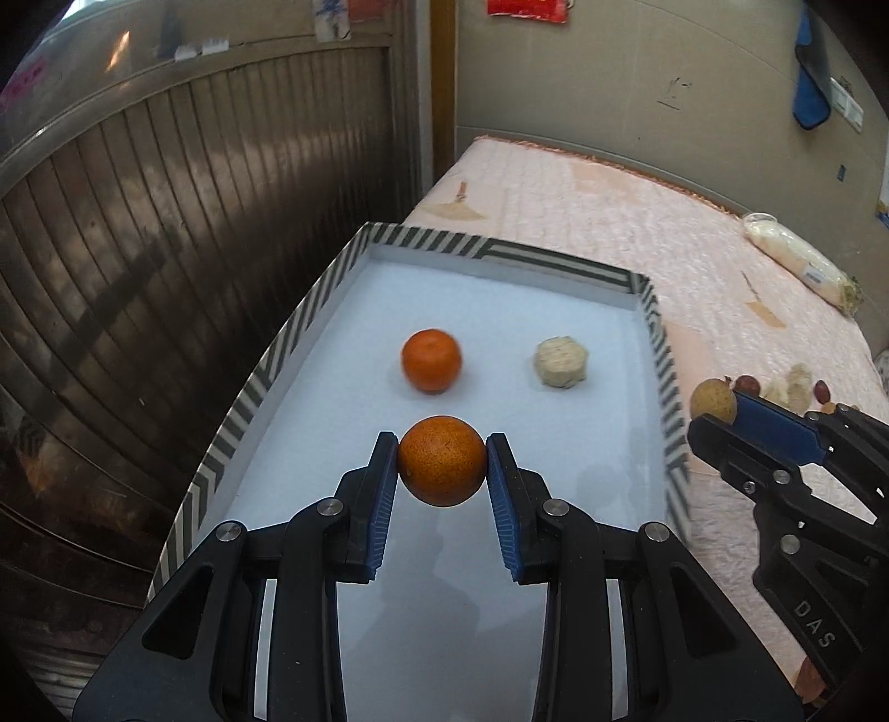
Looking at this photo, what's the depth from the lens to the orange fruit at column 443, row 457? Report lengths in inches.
~4.2 in
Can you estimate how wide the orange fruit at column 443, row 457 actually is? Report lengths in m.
~0.031 m
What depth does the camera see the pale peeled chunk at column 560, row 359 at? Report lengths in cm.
~18.8 cm
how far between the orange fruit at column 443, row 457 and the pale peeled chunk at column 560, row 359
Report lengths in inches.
~4.4 in
